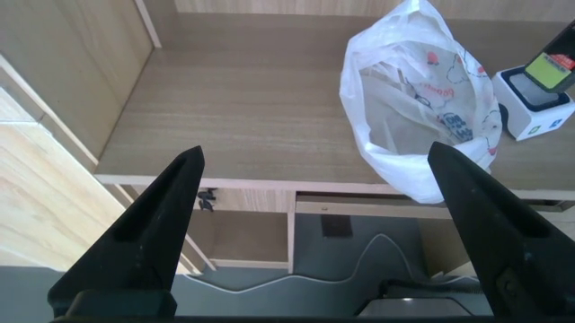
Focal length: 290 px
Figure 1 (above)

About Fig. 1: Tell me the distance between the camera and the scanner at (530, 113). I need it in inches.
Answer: 18.6 in
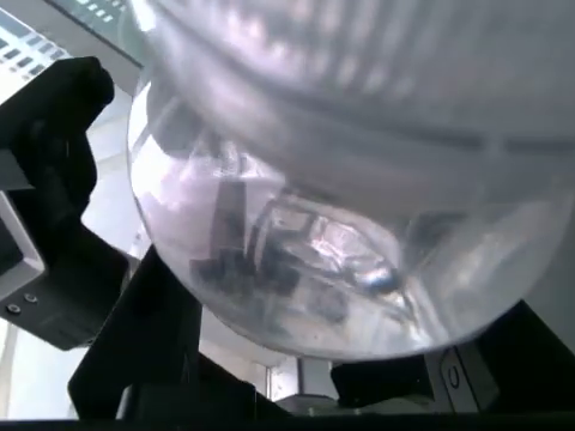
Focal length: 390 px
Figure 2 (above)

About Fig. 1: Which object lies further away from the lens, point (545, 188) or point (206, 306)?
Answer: point (206, 306)
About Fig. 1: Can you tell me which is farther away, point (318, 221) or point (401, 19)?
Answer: point (318, 221)
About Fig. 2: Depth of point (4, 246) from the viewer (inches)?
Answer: 8.9 in
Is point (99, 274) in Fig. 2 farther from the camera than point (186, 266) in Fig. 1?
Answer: nope
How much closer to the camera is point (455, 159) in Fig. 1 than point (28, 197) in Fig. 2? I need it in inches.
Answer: 3.1 in
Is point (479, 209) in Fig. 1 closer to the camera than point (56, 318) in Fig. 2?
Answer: yep
